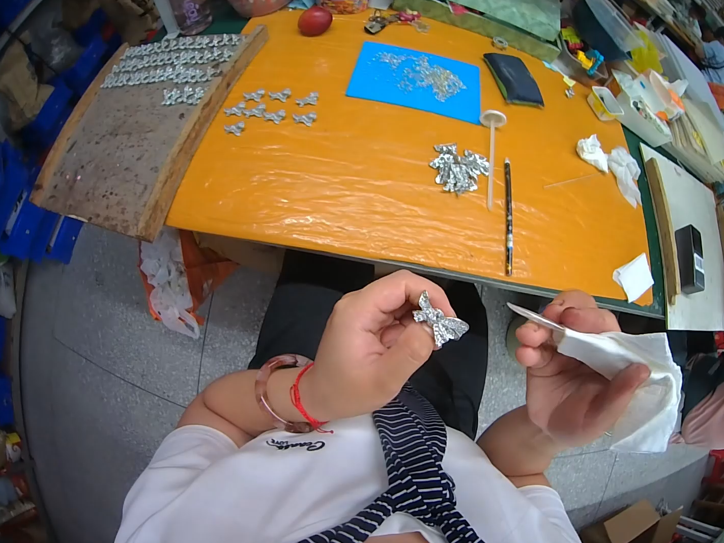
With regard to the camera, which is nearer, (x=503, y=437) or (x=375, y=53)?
(x=503, y=437)

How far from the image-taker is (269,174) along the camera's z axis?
14.64 inches

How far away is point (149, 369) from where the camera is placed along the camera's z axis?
1.01m

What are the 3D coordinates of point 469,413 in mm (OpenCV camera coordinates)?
(186, 251, 487)

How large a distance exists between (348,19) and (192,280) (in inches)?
26.62

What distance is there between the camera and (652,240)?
0.39 meters

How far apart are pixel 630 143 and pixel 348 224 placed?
2.036 ft

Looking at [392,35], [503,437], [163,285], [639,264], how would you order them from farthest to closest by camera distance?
[163,285], [392,35], [639,264], [503,437]

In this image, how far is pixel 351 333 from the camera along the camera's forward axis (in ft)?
0.54

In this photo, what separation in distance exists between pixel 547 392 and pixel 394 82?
437 mm

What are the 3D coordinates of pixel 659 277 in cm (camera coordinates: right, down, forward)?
(54.0, 1.2, 37.7)

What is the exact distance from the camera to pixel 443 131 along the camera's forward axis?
39.4 cm

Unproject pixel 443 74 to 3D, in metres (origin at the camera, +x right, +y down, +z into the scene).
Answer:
(0.123, -0.313, 0.414)

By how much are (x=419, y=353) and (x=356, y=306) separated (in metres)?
0.04

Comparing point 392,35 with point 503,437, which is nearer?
point 503,437

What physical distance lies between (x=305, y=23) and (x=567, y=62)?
51.8cm

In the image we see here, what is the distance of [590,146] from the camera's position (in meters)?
0.38

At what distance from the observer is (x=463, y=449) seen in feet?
0.77

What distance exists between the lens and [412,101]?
399mm

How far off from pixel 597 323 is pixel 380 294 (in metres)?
0.11

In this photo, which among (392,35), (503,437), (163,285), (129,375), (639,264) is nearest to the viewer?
(503,437)

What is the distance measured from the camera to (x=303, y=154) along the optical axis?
37.7cm
